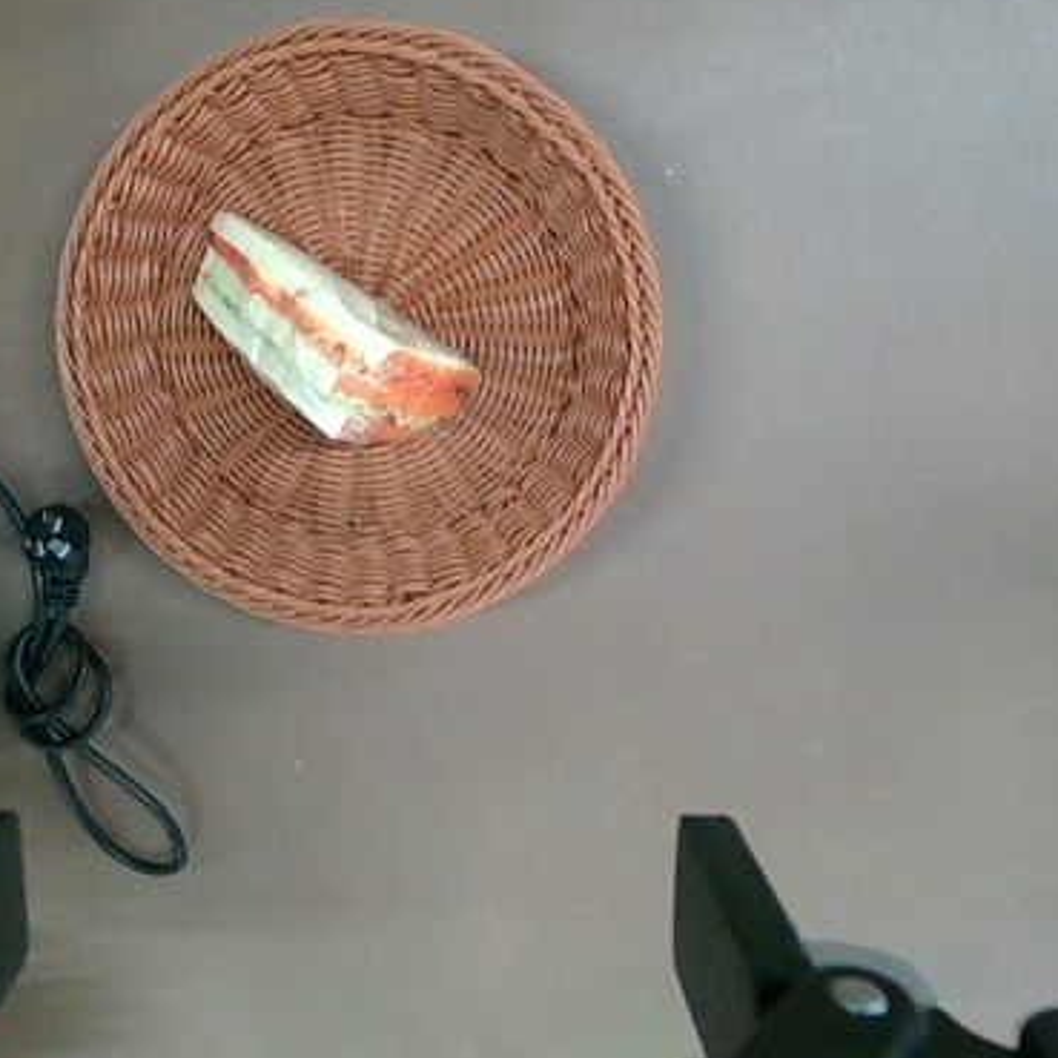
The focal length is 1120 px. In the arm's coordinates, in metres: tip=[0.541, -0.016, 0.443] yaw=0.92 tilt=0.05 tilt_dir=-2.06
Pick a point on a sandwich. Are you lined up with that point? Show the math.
Sandwich: at (331, 334)
Going straight down, the gripper lands at: (455, 434)
Error right in the picture ≈ -0.049 m
Error up in the picture ≈ 0.058 m
Picture right, in the arm's axes = (cos(yaw), sin(yaw)) = (cos(0.92), sin(0.92)) = (0.606, 0.796)
Picture up, in the arm's axes = (-sin(yaw), cos(yaw)) = (-0.796, 0.606)
Move = error right · picture right + error up · picture up = -0.049 · (0.606, 0.796) + 0.058 · (-0.796, 0.606) = (-0.076, -0.004) m
New position = tip + move = (0.541, -0.016) + (-0.076, -0.004) = (0.465, -0.020) m
Length of the move = √((-0.076)² + (-0.004)²) = 0.076 m
Lined up (within 0.02 m)? 0.076 ≥ 0.02, so no
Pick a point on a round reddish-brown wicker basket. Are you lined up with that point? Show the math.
Round reddish-brown wicker basket: at (176, 494)
Going straight down, the gripper lands at: (455, 434)
Error right in the picture ≈ -0.144 m
Error up in the picture ≈ -0.028 m
Picture right, in the arm's axes = (cos(yaw), sin(yaw)) = (cos(0.92), sin(0.92)) = (0.606, 0.796)
Picture up, in the arm's axes = (-sin(yaw), cos(yaw)) = (-0.796, 0.606)
Move = error right · picture right + error up · picture up = -0.144 · (0.606, 0.796) + (-0.028) · (-0.796, 0.606) = (-0.065, -0.132) m
New position = tip + move = (0.541, -0.016) + (-0.065, -0.132) = (0.476, -0.148) m
Length of the move = √((-0.065)² + (-0.132)²) = 0.147 m
Lined up (within 0.02 m)? 0.147 ≥ 0.02, so no
